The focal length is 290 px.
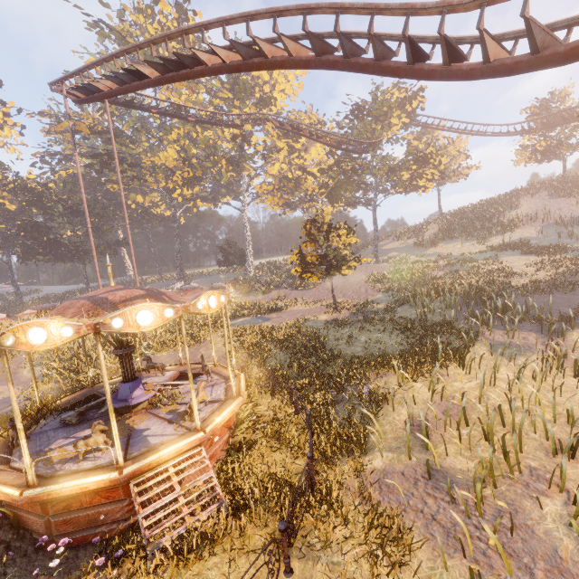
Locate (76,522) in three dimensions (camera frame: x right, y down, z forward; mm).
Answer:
(-5134, 5614, 6977)

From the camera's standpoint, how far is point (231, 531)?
6480mm

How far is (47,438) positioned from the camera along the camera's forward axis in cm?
889

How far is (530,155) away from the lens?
38.2 m

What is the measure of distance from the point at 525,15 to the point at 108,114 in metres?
20.5

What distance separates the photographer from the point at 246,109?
1676 inches

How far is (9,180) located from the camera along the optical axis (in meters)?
43.9

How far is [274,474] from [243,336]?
35.6 feet

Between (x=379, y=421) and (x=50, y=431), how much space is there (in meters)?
10.6

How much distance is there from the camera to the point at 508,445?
7.54m

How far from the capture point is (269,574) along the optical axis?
5.07m

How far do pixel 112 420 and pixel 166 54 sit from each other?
49.9 m

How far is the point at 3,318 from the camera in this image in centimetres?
973

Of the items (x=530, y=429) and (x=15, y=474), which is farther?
(x=530, y=429)

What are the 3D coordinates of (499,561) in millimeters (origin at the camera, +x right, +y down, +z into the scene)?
(3809, 4923, 5242)

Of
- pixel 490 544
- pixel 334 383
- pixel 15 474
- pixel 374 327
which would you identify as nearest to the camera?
pixel 490 544

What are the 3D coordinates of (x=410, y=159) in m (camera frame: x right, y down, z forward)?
(13.17, -14.15, 31.56)

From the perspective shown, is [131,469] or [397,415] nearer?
[131,469]

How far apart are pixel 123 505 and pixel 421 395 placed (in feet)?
30.5

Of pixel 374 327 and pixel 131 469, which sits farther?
pixel 374 327

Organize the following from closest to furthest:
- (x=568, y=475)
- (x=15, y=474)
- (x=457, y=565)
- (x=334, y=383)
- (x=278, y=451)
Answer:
1. (x=457, y=565)
2. (x=568, y=475)
3. (x=15, y=474)
4. (x=278, y=451)
5. (x=334, y=383)

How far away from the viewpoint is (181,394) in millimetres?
10633

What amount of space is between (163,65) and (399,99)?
3094 centimetres
